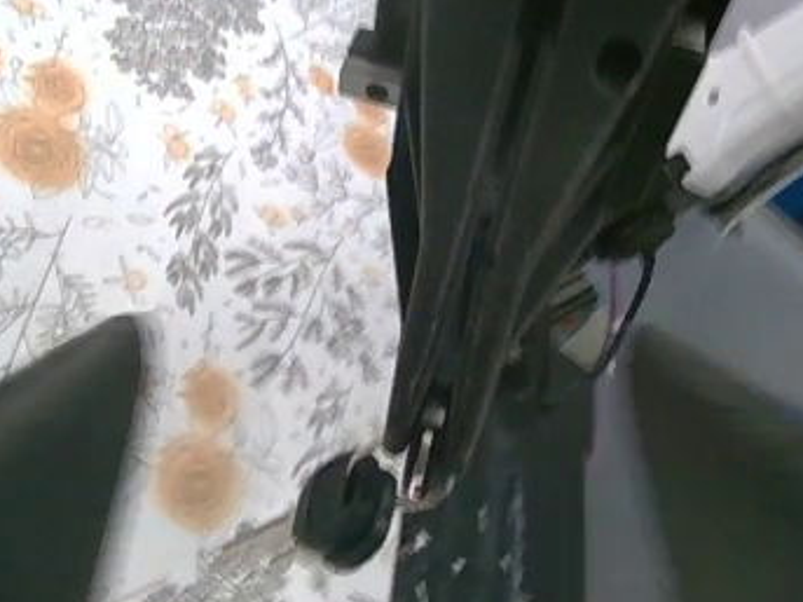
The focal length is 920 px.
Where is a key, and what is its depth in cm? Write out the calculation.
Position in the image: (345, 509)
Edges: (309, 481), (384, 537)
Size in the image = √((384 − 309)² + (537 − 481)²) = 94 px
Real size ≈ 2.0 cm
Distance = focal length × real size / size in the image = 920 × 2.0 / 94 = 19.6 cm
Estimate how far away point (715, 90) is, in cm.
49.5
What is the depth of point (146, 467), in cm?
38.4
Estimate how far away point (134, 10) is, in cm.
51.8
